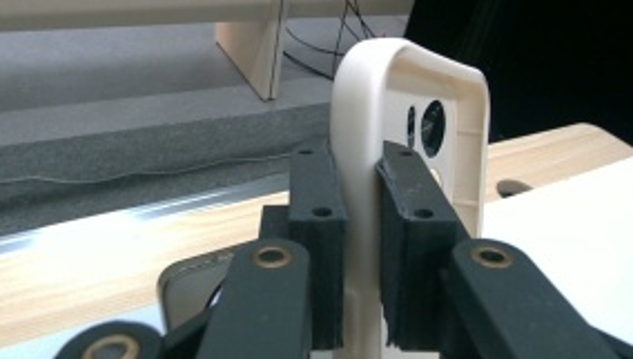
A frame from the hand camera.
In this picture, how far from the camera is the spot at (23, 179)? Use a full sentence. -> The estimated depth of the spot at (23, 179) from the camera is 1.36 m.
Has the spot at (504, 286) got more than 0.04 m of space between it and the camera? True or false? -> true
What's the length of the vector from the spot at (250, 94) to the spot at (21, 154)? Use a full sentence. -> The spot at (250, 94) and the spot at (21, 154) are 0.82 m apart.
